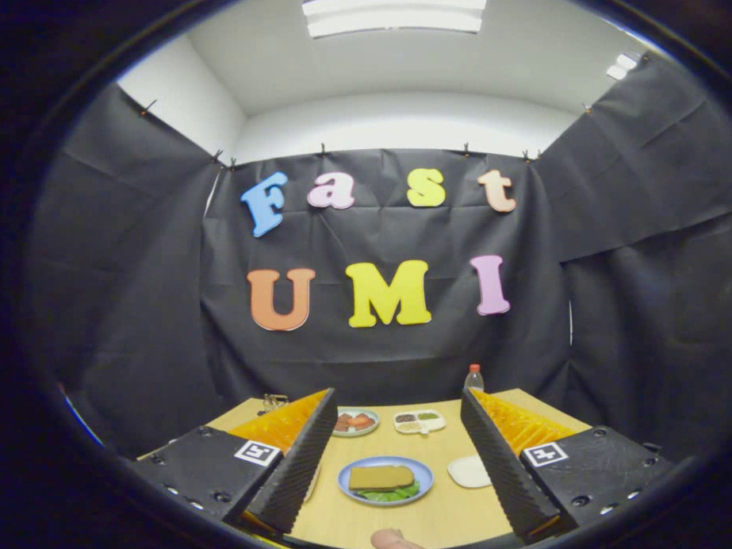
1. Determine whether the small dish at (x=355, y=421) is positioned at a distance of less than 100 centimetres from the camera. Write 1 for yes and 0 for no.
1
2. How far are pixel (x=288, y=285) and pixel (x=412, y=190) from each other? A rough figure will do.
78 centimetres.
3. Camera-to-bottle at (x=474, y=378) range? A rough figure will do.
66 centimetres.
4. Which is farther out, pixel (x=471, y=119) or the divided tray at (x=419, y=421)?
Pixel (x=471, y=119).
5. Give me the range from the camera to pixel (x=379, y=304). A rough figure will do.
109 centimetres.
6. distance camera pixel (x=395, y=351)
A rough figure will do.
104 centimetres.
7. depth of pixel (x=288, y=285)
A rough figure will do.
112 centimetres.
